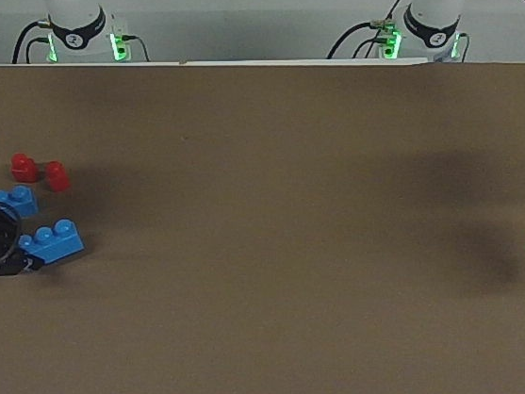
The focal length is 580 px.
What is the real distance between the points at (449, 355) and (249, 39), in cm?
138.8
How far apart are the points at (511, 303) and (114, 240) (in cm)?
66.6
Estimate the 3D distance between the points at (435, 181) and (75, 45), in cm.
82.6
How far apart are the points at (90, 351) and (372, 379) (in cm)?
42.9
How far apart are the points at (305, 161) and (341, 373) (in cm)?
40.1
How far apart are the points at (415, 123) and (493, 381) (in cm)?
50.8
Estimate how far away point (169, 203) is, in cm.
104.1
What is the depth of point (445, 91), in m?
1.20
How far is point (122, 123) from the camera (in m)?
1.15
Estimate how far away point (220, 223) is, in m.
1.02
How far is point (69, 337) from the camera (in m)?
0.90
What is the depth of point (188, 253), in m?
0.98
